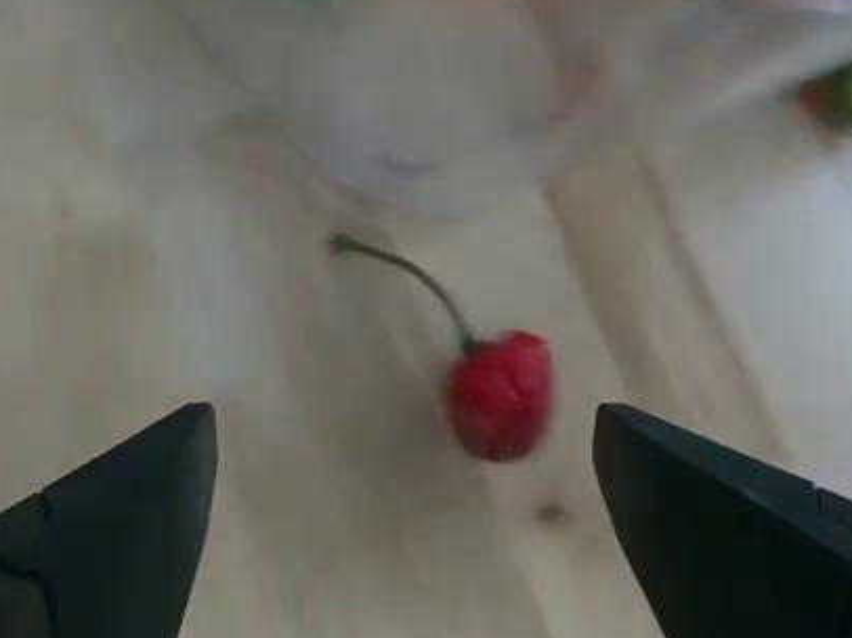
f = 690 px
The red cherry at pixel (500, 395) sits 16 mm from the gripper's fingertips.
